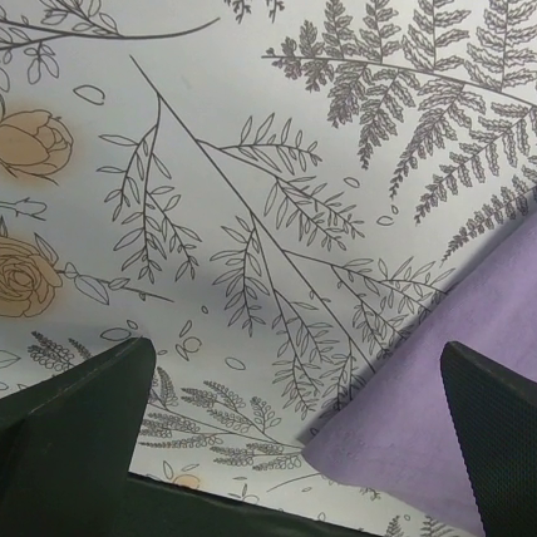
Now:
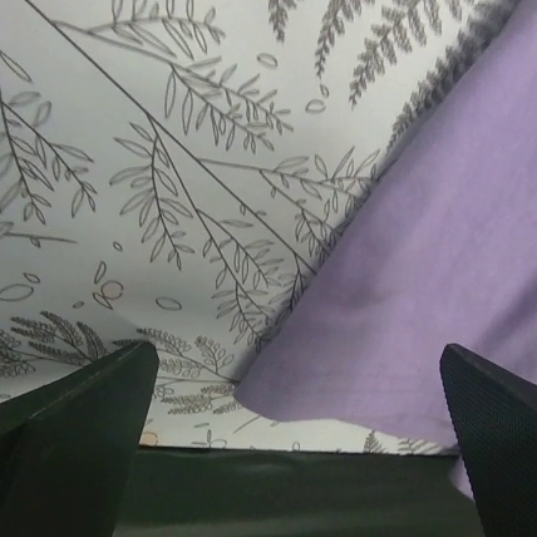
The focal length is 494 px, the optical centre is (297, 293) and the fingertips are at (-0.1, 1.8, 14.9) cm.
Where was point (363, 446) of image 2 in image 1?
[385, 530]
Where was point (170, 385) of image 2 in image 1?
[220, 436]
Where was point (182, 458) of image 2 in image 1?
[216, 507]
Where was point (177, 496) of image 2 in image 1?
out of view
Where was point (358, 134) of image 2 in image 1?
[418, 247]
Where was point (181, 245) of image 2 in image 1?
[255, 316]
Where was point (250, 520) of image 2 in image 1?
out of view
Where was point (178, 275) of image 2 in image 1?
[248, 341]
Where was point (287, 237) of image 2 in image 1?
[345, 323]
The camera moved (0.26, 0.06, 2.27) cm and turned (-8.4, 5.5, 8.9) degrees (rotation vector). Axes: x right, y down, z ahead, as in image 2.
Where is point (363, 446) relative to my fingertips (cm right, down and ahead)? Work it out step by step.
In image 1: (385, 530)
Lens distortion: small, but the shift is too small to rely on once the turn is undone
Depth ≈ 22.8 cm
Right of the camera = (x − centre x) × depth / focal length = (363 − 297) × 22.8 / 494 = 3.0 cm
Down from the camera = (y − centre y) × depth / focal length = (446 − 293) × 22.8 / 494 = 7.1 cm
From the fingertips = (right, down, depth) − fingertips = (3.0, 7.1, 22.8) − (-0.1, 1.8, 14.9) = (3.1, 5.3, 7.9) cm
Would closing now pinch that exact spot? no
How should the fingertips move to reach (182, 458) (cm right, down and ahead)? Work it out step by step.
In image 1: (216, 507)
Lens distortion: small
With the camera's turn undone = (216, 507) rotated by (8.4, -5.5, -8.9) degrees = (200, 442)
Shift in x = 200 − 182 = 18 px
Pixels from centre = 200 − 297 = -97 px
Depth = (focal length × move right − pixels from centre × move ahead) / shift = (494 × 0.26 − (-97) × 2.27) / 18 = (128.44 − (-220.19)) / 18 = 348.63 / 18 = 19.4 cm
Right of the camera = (x − centre x) × depth / focal length = (182 − 297) × 19.4 / 494 = -4.5 cm
Down from the camera = (y − centre y) × depth / focal length = (458 − 293) × 19.4 / 494 = 6.5 cm
From the fingertips = (right, down, depth) − fingertips = (-4.5, 6.5, 19.4) − (-0.1, 1.8, 14.9) = (-4.4, 4.7, 4.5) cm
Would closing now pinch that exact spot? no
